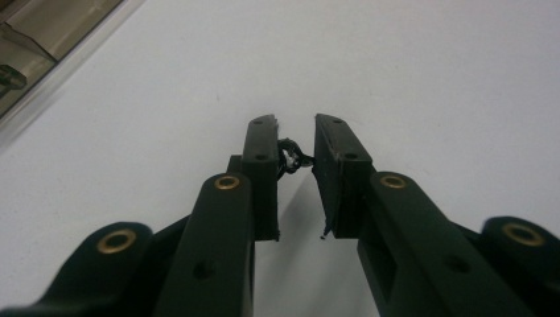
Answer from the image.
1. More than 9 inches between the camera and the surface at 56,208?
no
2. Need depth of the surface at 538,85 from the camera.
approx. 5.4 inches
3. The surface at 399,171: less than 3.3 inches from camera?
no
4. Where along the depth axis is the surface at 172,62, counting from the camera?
approx. 6.4 inches
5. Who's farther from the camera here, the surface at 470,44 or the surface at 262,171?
the surface at 470,44
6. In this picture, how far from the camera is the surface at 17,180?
approx. 5.4 inches
